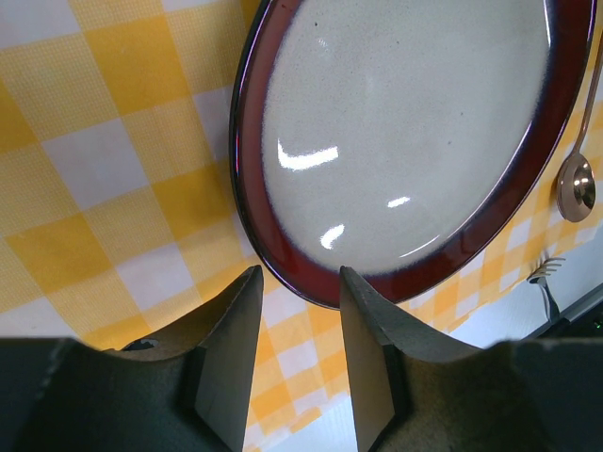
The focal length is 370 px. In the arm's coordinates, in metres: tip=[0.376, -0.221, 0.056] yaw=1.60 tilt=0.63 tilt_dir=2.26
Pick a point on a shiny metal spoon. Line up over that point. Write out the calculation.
Shiny metal spoon: at (577, 192)
Where the gripper would land: (279, 252)
Offset right in the image ≈ 0.255 m
Offset up in the image ≈ -0.025 m, after correcting for the viewing angle (in raw pixels, the point is above the landing spot)
Image right, in the arm's axes = (cos(yaw), sin(yaw)) = (cos(1.60), sin(1.60)) = (-0.029, 1.000)
Image up, in the arm's axes = (-sin(yaw), cos(yaw)) = (-1.000, -0.029)
Move = offset right * image right + offset up * image up = 0.255 * (-0.029, 1.000) + (-0.025) * (-1.000, -0.029) = (0.018, 0.256) m
New position = tip + move = (0.376, -0.221) + (0.018, 0.256) = (0.394, 0.035) m
Distance to move = sqrt(0.018^2 + 0.256^2) = 0.257 m
Lined up already (within 0.02 m)? 0.257 >= 0.02, so no
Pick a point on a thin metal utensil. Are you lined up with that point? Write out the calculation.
Thin metal utensil: at (551, 264)
Where the gripper would land: (279, 252)
Offset right in the image ≈ 0.274 m
Offset up in the image ≈ -0.102 m
Image right, in the arm's axes = (cos(yaw), sin(yaw)) = (cos(1.60), sin(1.60)) = (-0.029, 1.000)
Image up, in the arm's axes = (-sin(yaw), cos(yaw)) = (-1.000, -0.029)
Move = offset right * image right + offset up * image up = 0.274 * (-0.029, 1.000) + (-0.102) * (-1.000, -0.029) = (0.094, 0.277) m
New position = tip + move = (0.376, -0.221) + (0.094, 0.277) = (0.470, 0.056) m
Distance to move = sqrt(0.094^2 + 0.277^2) = 0.293 m
Lined up (within 0.02 m)? 0.293 >= 0.02, so no
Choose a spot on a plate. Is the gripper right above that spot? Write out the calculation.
Plate: at (397, 124)
Where the gripper would land: (279, 252)
Offset right in the image ≈ 0.065 m
Offset up in the image ≈ 0.047 m
Image right, in the arm's axes = (cos(yaw), sin(yaw)) = (cos(1.60), sin(1.60)) = (-0.029, 1.000)
Image up, in the arm's axes = (-sin(yaw), cos(yaw)) = (-1.000, -0.029)
Move = offset right * image right + offset up * image up = 0.065 * (-0.029, 1.000) + 0.047 * (-1.000, -0.029) = (-0.049, 0.064) m
New position = tip + move = (0.376, -0.221) + (-0.049, 0.064) = (0.327, -0.157) m
Distance to move = sqrt((-0.049)^2 + 0.064^2) = 0.081 m
Lined up (within 0.02 m)? 0.081 >= 0.02, so no
